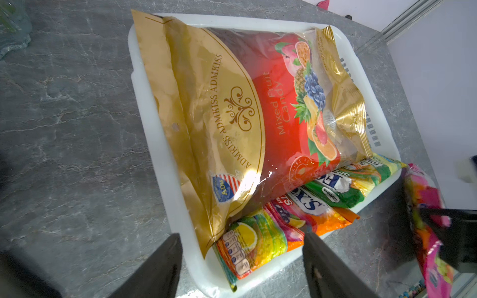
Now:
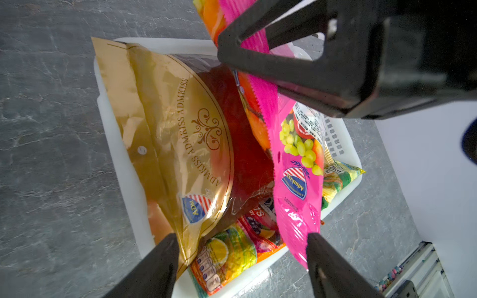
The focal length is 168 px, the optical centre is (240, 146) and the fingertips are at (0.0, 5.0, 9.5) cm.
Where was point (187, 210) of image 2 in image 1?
[216, 189]
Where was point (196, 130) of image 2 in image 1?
[229, 109]
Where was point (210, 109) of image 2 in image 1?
[244, 88]
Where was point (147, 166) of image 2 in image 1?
[180, 143]
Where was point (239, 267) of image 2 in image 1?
[269, 254]
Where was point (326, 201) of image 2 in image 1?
[362, 194]
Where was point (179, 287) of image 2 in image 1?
[208, 268]
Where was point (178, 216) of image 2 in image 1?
[208, 194]
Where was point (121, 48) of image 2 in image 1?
[158, 22]
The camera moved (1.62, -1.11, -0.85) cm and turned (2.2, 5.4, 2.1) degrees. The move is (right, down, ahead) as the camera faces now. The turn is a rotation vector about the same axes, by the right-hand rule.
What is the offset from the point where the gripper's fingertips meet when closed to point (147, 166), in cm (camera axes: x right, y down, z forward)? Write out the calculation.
Same point in image 1: (180, 143)
Lens distortion: small
Without the rotation = (180, 143) rotated by (-2.2, -5.4, -2.1) degrees = (161, 152)
Shift in x = 161 - 147 = 14 px
Pixels from centre = 161 - 240 = -79 px
Depth = (focal length * move right - pixels from centre * move ahead) / shift = (168 * 1.62 - (-79) * (-0.85)) / 14 = (272.16 - 67.15) / 14 = 205.01 / 14 = 14.6 cm
Right of the camera = (x - centre x) * depth / focal length = (147 - 240) * 14.6 / 168 = -8.1 cm
Down from the camera = (y - centre y) * depth / focal length = (166 - 146) * 14.6 / 168 = 1.7 cm
From the fingertips = (right, down, depth) - fingertips = (-8.1, 1.7, 14.6) - (0.0, 5.0, 9.5) = (-8.1, -3.3, 5.1) cm
Between the fingers? no
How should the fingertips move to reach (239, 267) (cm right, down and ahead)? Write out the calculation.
Same point in image 1: (269, 254)
Lens distortion: small
Without the rotation = (269, 254) rotated by (-2.2, -5.4, -2.1) degrees = (258, 261)
Shift in x = 258 - 239 = 19 px
Pixels from centre = 258 - 240 = 18 px
Depth = (focal length * move right - pixels from centre * move ahead) / shift = (168 * 1.62 - 18 * (-0.85)) / 19 = (272.16 - (-15.3)) / 19 = 287.46 / 19 = 15.1 cm
Right of the camera ≈ -0.1 cm
Down from the camera ≈ 10.2 cm
From the fingertips = (right, down, depth) - fingertips = (-0.1, 10.2, 15.1) - (0.0, 5.0, 9.5) = (-0.1, 5.2, 5.6) cm
Between the fingers? no
